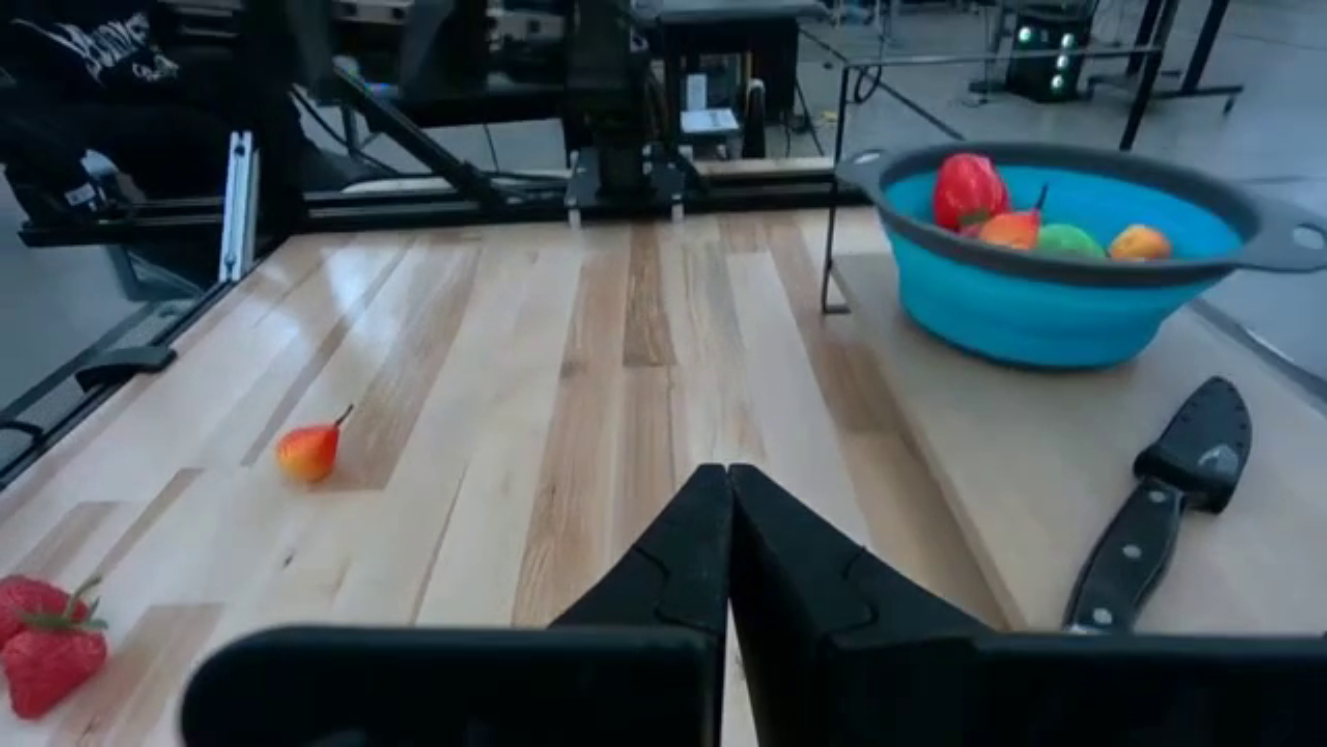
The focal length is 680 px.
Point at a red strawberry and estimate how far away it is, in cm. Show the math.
Location: (52, 656)
Edges: (39, 614), (78, 685)
Apparent span = √((78 − 39)² + (685 − 614)²) = 81 px
True span ≈ 3.4 cm
Distance from the camera = focal length × true span / apparent span = 680 × 3.4 / 81 = 28.5 cm
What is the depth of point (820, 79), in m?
3.940
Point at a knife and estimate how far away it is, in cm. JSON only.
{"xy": [1191, 465], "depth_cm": 28.3}
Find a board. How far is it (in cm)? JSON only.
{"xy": [1029, 438], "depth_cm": 32.3}
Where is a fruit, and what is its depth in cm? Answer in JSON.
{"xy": [969, 198], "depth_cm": 41.7}
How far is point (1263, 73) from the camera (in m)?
4.215
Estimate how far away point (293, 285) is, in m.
0.613
